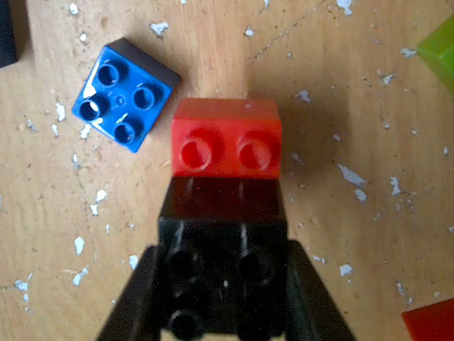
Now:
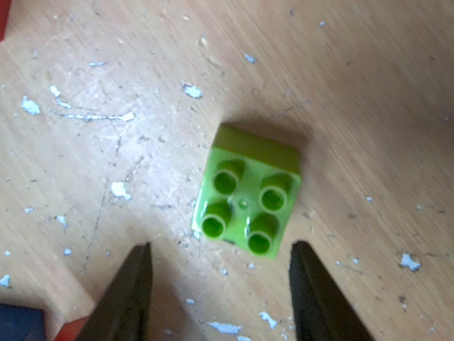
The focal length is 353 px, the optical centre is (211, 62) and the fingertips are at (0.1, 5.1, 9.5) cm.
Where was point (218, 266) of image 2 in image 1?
[385, 117]
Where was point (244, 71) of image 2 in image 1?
out of view
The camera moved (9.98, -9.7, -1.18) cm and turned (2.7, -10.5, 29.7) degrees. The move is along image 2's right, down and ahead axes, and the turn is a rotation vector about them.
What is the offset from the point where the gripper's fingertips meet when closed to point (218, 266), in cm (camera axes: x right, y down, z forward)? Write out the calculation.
Same point in image 1: (385, 117)
Lens distortion: small
Without the rotation = (385, 117) rotated by (-2.7, 10.5, -29.7) degrees = (482, 18)
Parallax in x = 482 - 218 = 264 px
Pixels from centre = 482 - 211 = 271 px
Depth = (focal length * move right - pixels from centre * move ahead) / parallax = (353 * 9.98 - 271 * (-1.18)) / 264 = (3522.94 - (-319.78)) / 264 = 3842.72 / 264 = 14.6 cm
Right of the camera: about 0.3 cm
Down from the camera: about 7.9 cm
Offset = (right, down, depth) - fingertips = (0.3, 7.9, 14.6) - (0.1, 5.1, 9.5) = (0.2, 2.8, 5.1) cm
Between the fingers? no
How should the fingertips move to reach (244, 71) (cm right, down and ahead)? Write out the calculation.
Same point in image 1: out of view, so can't triangulate
Estimated depth: about 12.9 cm
Right of the camera = (x - centre x) * depth / focal length = (244 - 211) * 12.9 / 353 = 1.2 cm
Down from the camera = (y - centre y) * depth / focal length = (71 - 62) * 12.9 / 353 = 0.3 cm
Offset = (right, down, depth) - fingertips = (1.2, 0.3, 12.9) - (0.1, 5.1, 9.5) = (1.1, -4.8, 3.4) cm
Between the fingers? no
